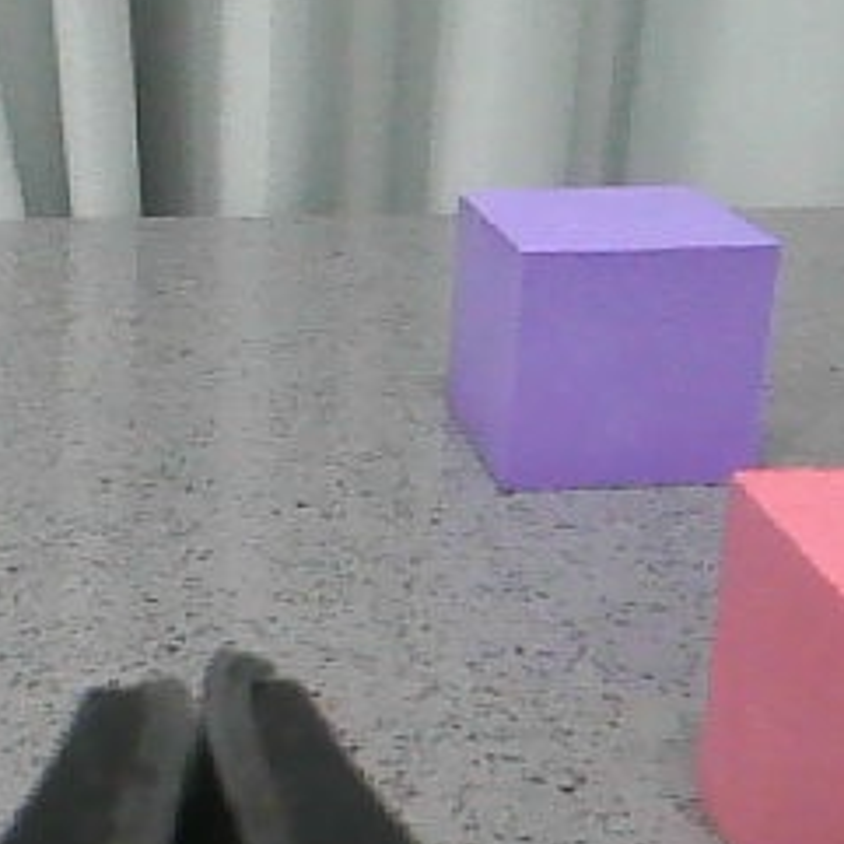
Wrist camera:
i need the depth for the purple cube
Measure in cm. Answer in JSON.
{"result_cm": 39.6}

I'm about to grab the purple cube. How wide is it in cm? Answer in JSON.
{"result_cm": 7.9}

